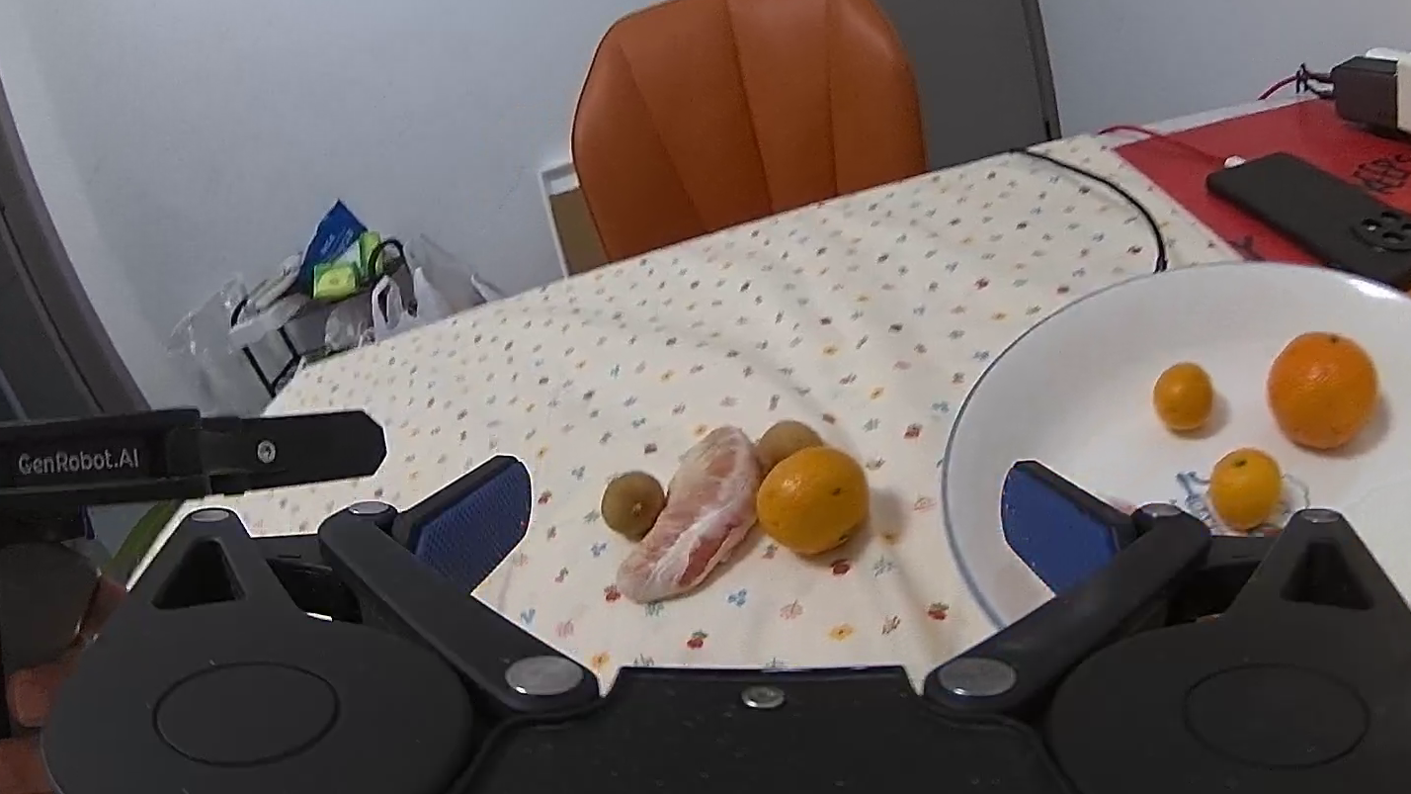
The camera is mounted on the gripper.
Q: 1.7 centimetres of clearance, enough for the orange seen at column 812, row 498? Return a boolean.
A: false
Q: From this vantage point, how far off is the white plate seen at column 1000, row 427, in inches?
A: 9.6 inches
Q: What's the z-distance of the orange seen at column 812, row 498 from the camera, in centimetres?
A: 24.3 centimetres
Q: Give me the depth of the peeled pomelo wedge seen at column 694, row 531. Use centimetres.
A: 26.3 centimetres
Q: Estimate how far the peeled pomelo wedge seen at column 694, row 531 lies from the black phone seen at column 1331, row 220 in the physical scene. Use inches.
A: 14.3 inches
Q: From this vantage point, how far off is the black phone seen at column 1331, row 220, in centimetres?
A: 31.4 centimetres
